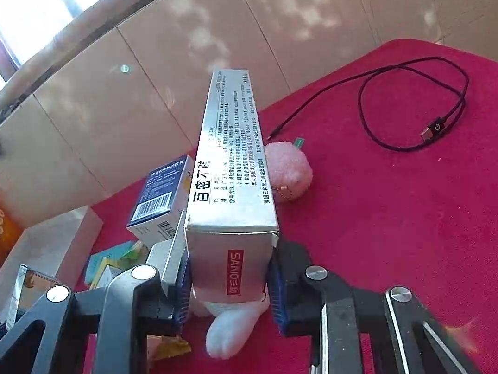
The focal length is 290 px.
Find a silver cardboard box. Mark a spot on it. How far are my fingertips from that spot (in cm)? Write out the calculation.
Where the fingertips would meet: at (229, 231), depth ≈ 12.9 cm
Silver cardboard box: at (233, 192), depth ≈ 9.7 cm
Forward = object depth − fingertip depth = 9.7 − 12.9 = -3.2 cm
Right of the fingertips ≈ 0.1 cm
Down from the fingertips ≈ -2.3 cm
Straight-line distance = √(forward² + right² + down²) = √((-3.2)² + 0.1² + (-2.3)²) = 3.9 cm
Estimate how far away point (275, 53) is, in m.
0.451
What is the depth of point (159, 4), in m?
0.395
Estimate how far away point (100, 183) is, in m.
0.516
